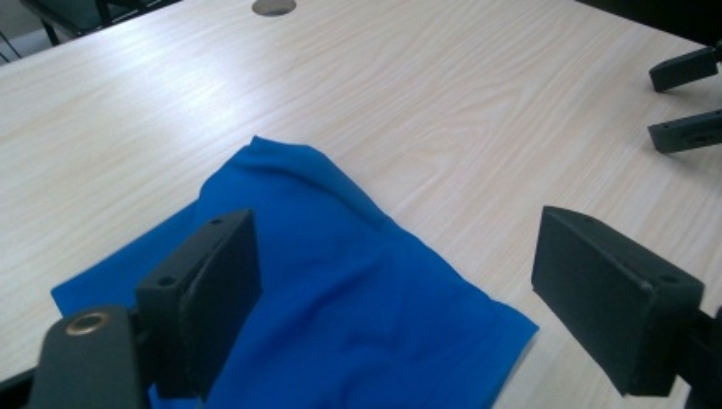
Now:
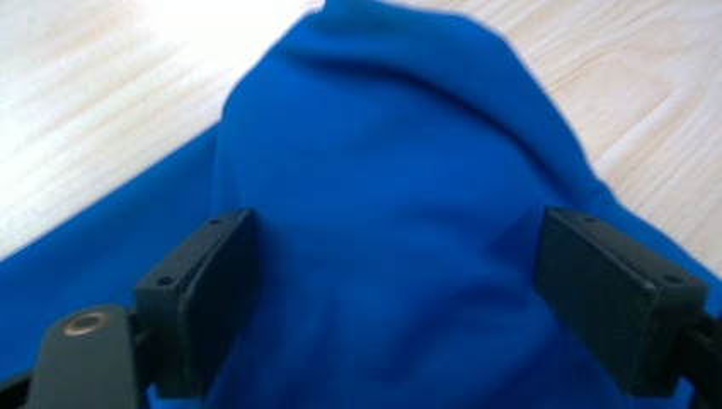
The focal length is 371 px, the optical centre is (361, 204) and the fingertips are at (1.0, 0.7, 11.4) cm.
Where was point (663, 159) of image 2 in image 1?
[429, 203]
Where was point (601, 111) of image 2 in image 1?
[401, 182]
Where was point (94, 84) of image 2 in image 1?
[126, 185]
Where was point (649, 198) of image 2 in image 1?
[419, 223]
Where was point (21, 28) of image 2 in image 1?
[84, 158]
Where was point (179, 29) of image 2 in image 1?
[174, 154]
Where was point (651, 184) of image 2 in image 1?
[421, 216]
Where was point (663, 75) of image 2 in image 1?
[435, 163]
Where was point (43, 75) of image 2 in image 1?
[97, 182]
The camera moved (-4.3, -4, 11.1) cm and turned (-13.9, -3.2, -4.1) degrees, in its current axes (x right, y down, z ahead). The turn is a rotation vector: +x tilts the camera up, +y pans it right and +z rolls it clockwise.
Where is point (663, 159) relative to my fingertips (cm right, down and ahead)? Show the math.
Same point in image 1: (429, 203)
Lens distortion: small
Without the rotation = (429, 203) rotated by (13.9, 3.2, 4.1) degrees = (456, 117)
Disparity in x = 456 - 663 = -207 px
Pixels from centre = 456 - 361 = 95 px
Depth = (focal length * move right - pixels from centre * move ahead) / disparity = (371 * (-4.3) - 95 * 11.1) / (-207) = (-1595.3 - 1054.5) / (-207) = -2649.8 / (-207) = 12.8 cm
Right of the camera = (x - centre x) * depth / focal length = (663 - 361) * 12.8 / 371 = 10.4 cm
Down from the camera = (y - centre y) * depth / focal length = (159 - 204) * 12.8 / 371 = -1.6 cm
From the fingertips = (right, down, depth) - fingertips = (10.4, -1.6, 12.8) - (1.0, 0.7, 11.4) = (9.4, -2.3, 1.4) cm
Is that point where the fingertips would close? no
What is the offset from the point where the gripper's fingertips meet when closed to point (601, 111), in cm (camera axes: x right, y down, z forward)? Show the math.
Same point in image 1: (401, 182)
Lens distortion: small
Without the rotation = (401, 182) rotated by (13.9, 3.2, 4.1) degrees = (429, 92)
Disparity in x = 429 - 601 = -172 px
Pixels from centre = 429 - 361 = 68 px
Depth = (focal length * move right - pixels from centre * move ahead) / disparity = (371 * (-4.3) - 68 * 11.1) / (-172) = (-1595.3 - 754.8) / (-172) = -2350.1 / (-172) = 13.7 cm
Right of the camera ≈ 9.0 cm
Down from the camera ≈ -3.5 cm
From the fingertips = (right, down, depth) - fingertips = (9.0, -3.5, 13.7) - (1.0, 0.7, 11.4) = (8.0, -4.2, 2.3) cm
Is that point where the fingertips would close? no
